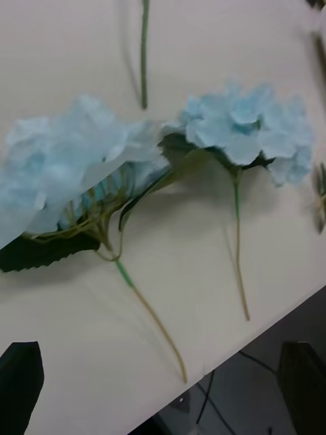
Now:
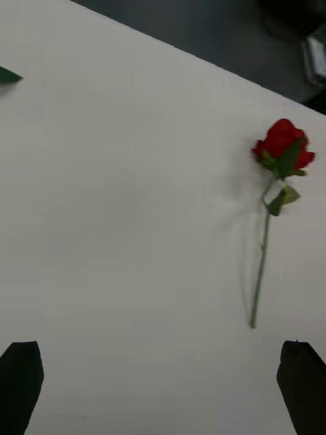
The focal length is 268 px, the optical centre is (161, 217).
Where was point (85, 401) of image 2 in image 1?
out of view
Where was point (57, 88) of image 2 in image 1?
out of view
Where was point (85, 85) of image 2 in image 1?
out of view
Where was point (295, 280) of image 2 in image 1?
[203, 67]
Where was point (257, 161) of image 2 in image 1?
out of view
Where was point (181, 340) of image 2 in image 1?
[36, 110]
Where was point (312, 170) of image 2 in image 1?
out of view
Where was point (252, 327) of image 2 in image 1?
[145, 109]
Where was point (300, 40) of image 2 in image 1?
out of view
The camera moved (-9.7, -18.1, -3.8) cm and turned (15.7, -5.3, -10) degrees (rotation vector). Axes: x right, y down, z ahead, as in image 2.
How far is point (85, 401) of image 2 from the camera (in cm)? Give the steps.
Same point in image 1: out of view, so can't triangulate
Depth by eye ≈ 23.9 cm
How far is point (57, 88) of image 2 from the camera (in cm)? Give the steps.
Same point in image 1: out of view, so can't triangulate
Depth by eye ≈ 29.6 cm
